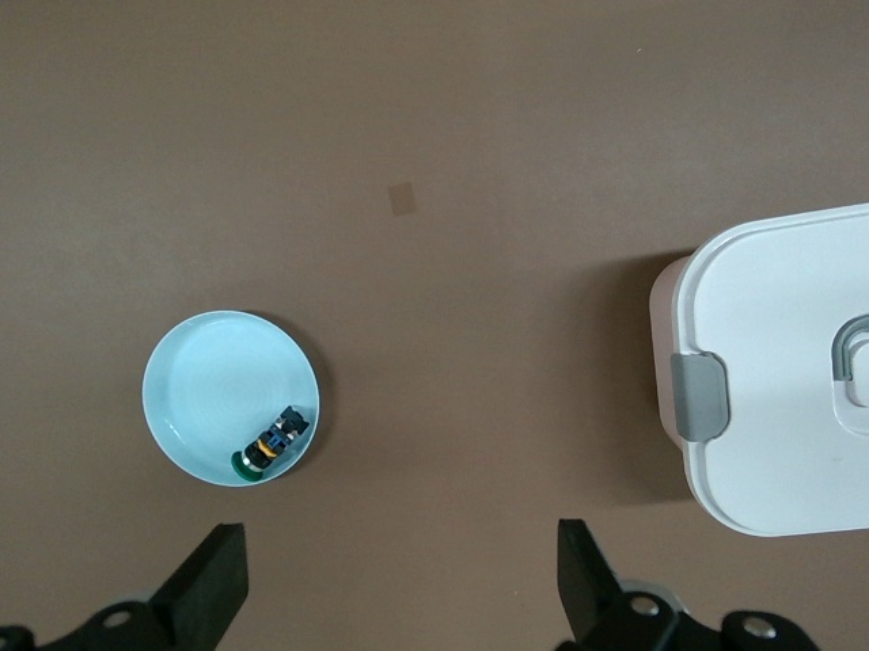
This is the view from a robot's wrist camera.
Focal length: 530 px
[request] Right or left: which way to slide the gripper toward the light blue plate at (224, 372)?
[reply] left
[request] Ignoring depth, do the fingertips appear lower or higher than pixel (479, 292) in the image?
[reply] lower
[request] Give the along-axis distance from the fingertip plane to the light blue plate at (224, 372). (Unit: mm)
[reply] 387 millimeters
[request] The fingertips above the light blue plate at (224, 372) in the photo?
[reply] no
